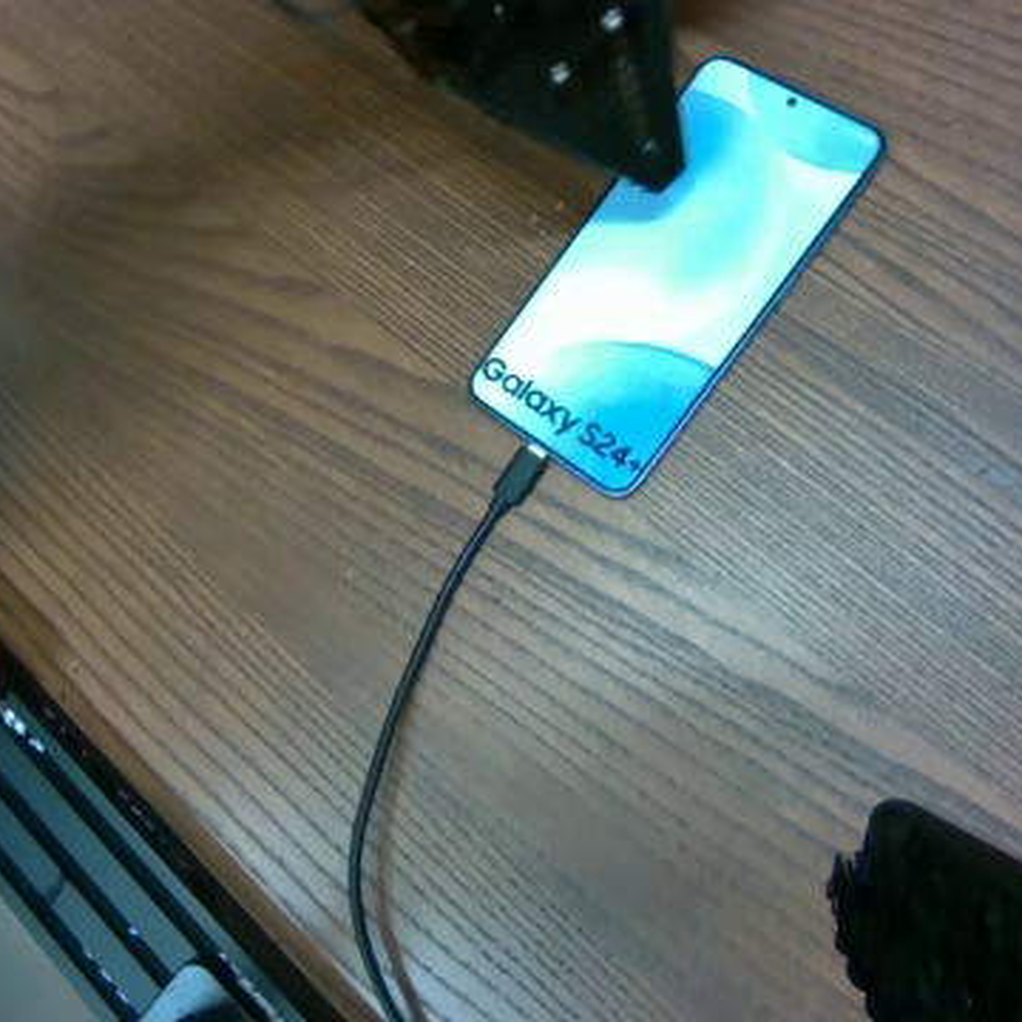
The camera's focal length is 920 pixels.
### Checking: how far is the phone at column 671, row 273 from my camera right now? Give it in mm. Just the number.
332

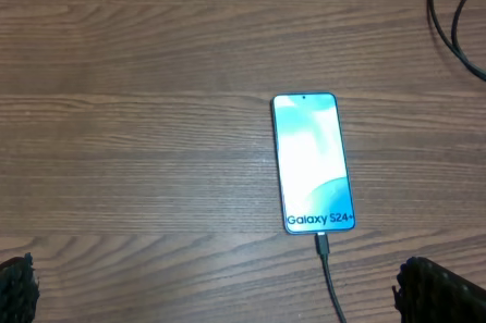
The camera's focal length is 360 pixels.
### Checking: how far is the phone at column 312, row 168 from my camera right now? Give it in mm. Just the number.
388

